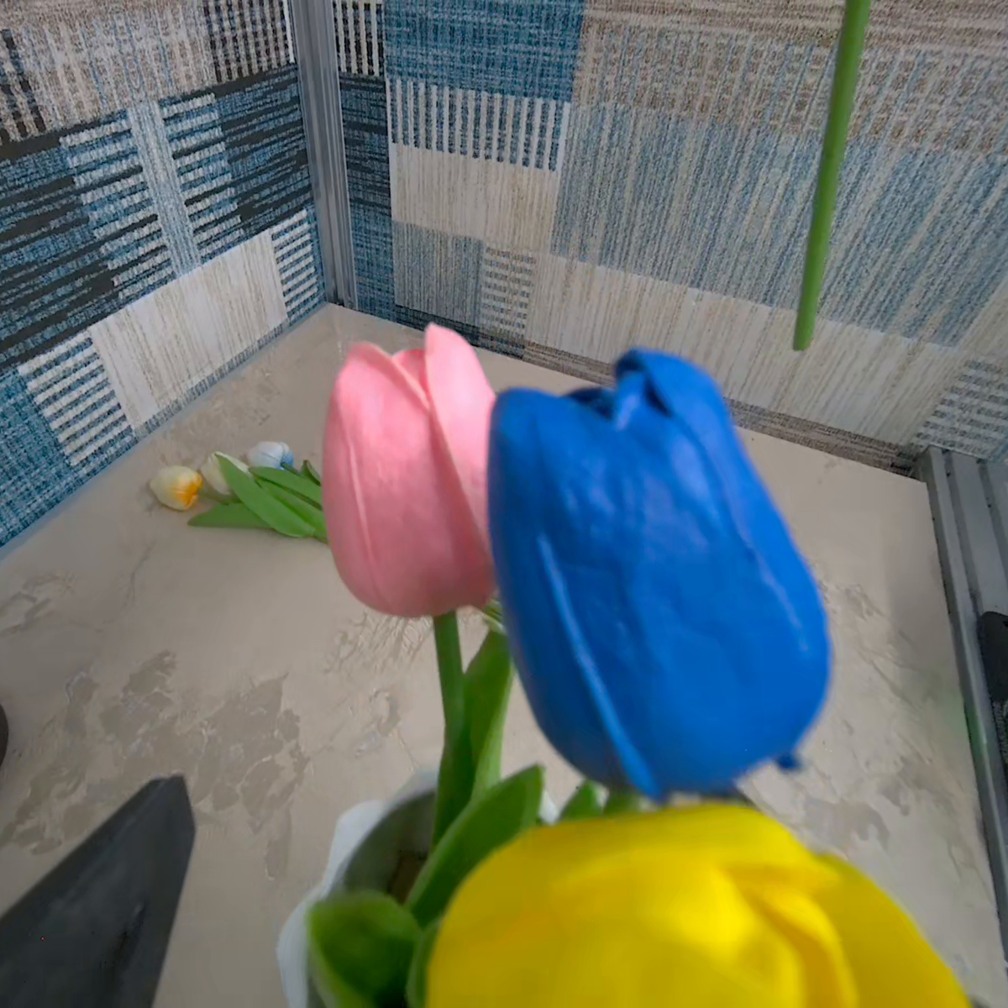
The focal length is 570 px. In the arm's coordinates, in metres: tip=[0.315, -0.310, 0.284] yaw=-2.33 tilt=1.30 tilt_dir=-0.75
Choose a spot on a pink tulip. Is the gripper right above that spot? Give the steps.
Pink tulip: at (409, 411)
Spot straight below the gripper: below the image
Error right in the image ≈ -0.003 m
Error up in the image ≈ 0.036 m
Image right, in the arm's axes = (cos(yaw), sin(yaw)) = (cos(-2.33), sin(-2.33)) = (-0.688, -0.725)
Image up, in the arm's axes = (-sin(yaw), cos(yaw)) = (0.725, -0.688)
Move = error right × image right + error up × image up = -0.003 × (-0.688, -0.725) + 0.036 × (0.725, -0.688) = (0.028, -0.023) m
Goal = tip + move = (0.315, -0.310) + (0.028, -0.023) = (0.343, -0.333) m
Length of the move = √(0.028² + (-0.023)²) = 0.036 m
Lined up (within 0.02 m)? 0.036 ≥ 0.02, so no
